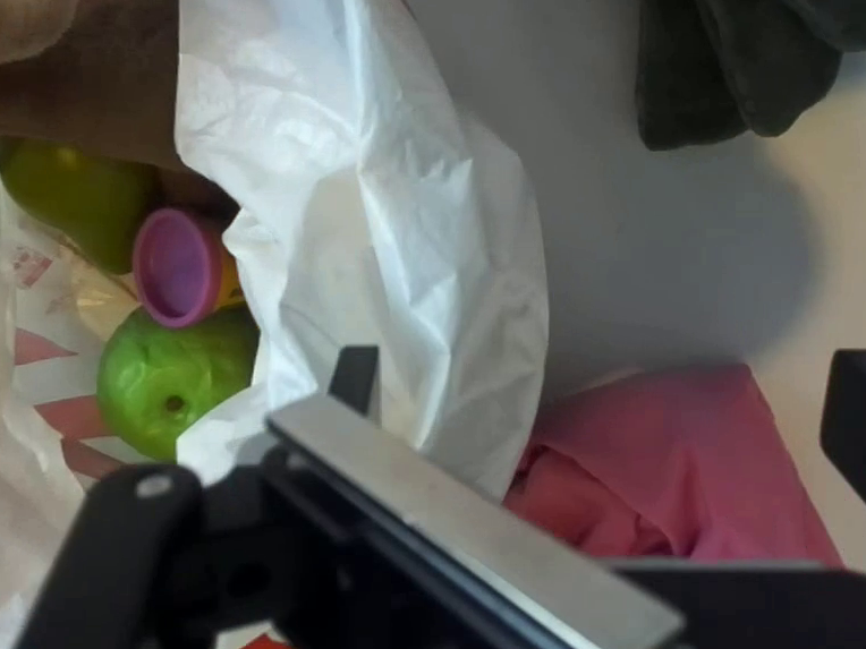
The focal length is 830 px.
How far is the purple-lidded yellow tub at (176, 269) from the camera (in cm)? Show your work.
True span: about 5.1 cm
Edges: (168, 326), (188, 211)
Span in the image = sqrt((188 - 168)^2 + (326 - 211)^2) = 117 px
Depth = focal length * true span / span in the image = 830 * 5.1 / 117 = 36.2 cm
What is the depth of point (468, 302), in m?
0.208
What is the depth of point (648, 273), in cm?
38.5
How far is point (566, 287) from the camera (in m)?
0.395
